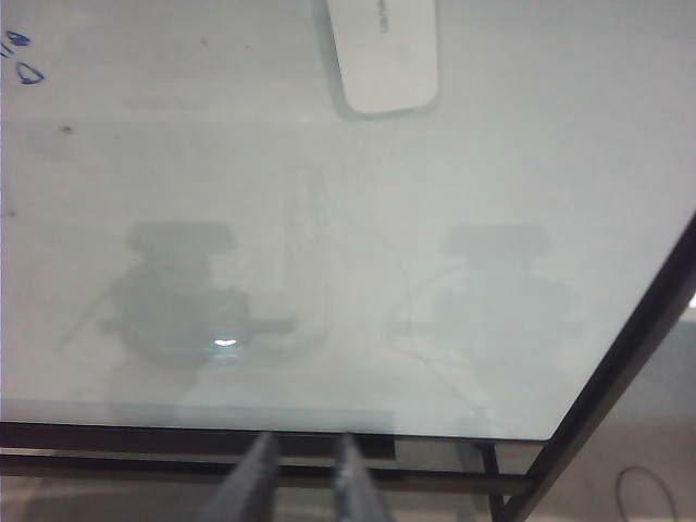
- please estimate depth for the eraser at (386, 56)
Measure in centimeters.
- 33.2 cm
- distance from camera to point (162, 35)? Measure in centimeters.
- 32.8 cm
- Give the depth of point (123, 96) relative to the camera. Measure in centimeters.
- 35.6 cm
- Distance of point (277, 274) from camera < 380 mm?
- No
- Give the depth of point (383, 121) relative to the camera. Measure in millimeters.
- 367 mm
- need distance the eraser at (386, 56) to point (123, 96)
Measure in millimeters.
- 189 mm
